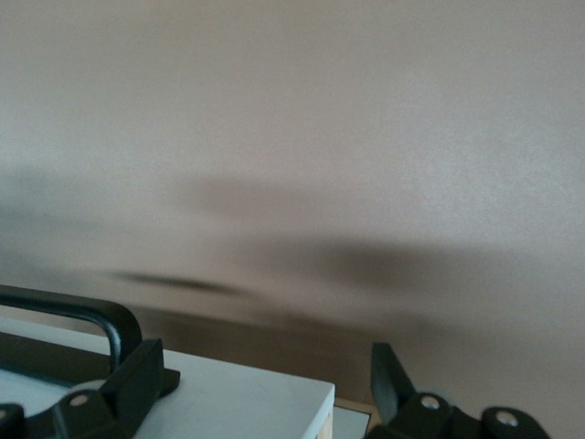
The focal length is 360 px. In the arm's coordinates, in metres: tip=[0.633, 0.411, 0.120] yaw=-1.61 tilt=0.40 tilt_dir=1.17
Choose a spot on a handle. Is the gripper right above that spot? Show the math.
Handle: pixel (82, 312)
Going straight down, the gripper lands at: (336, 299)
Offset right in the picture ≈ -0.084 m
Offset up in the picture ≈ 0.019 m (measured in the arm's xy plane; from this camera angle, the point appears below the landing spot)
Picture right, in the arm's axes = (cos(yaw), sin(yaw)) = (cos(-1.61), sin(-1.61)) = (-0.039, -0.999)
Picture up, in the arm's axes = (-sin(yaw), cos(yaw)) = (0.999, -0.039)
Move = offset right * picture right + offset up * picture up = -0.084 * (-0.039, -0.999) + 0.019 * (0.999, -0.039) = (0.022, 0.083) m
New position = tip + move = (0.633, 0.411) + (0.022, 0.083) = (0.655, 0.494) m
Length of the move = sqrt(0.022^2 + 0.083^2) = 0.086 m
Lined up (within 0.02 m)? 0.086 >= 0.02, so no
